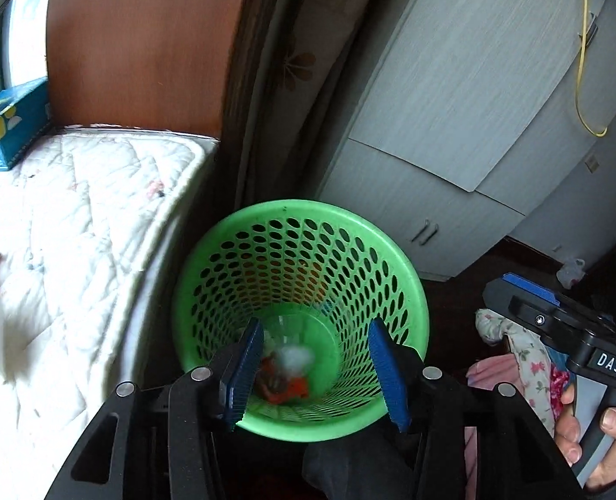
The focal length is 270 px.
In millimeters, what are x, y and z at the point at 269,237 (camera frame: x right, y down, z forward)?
(-52, -17, 356)

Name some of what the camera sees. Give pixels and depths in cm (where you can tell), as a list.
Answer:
- blue box (10, 131)
- green basket (303, 266): 41.5 cm
- orange scraps (292, 388): 38.3 cm
- white wad (293, 357): 41.7 cm

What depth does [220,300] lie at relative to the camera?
0.345 m

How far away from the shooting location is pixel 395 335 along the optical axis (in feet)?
0.954

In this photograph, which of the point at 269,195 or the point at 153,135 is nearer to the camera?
the point at 153,135

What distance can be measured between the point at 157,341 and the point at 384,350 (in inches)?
7.48

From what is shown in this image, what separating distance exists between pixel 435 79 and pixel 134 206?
52.2 centimetres

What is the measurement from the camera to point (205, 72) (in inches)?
8.71

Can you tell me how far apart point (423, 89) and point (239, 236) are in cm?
43.4

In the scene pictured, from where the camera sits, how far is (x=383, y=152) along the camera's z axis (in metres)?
0.545

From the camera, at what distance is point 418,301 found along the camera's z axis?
27.2 cm

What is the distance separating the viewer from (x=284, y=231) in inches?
14.06

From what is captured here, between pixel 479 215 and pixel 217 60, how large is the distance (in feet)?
2.593

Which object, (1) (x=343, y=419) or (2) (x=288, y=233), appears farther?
(2) (x=288, y=233)

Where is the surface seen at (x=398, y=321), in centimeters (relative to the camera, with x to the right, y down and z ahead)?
(10.8, 8.5, 29.8)

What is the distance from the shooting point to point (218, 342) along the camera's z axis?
331 millimetres

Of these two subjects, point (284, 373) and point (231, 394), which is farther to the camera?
point (284, 373)

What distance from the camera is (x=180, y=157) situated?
25.1 cm
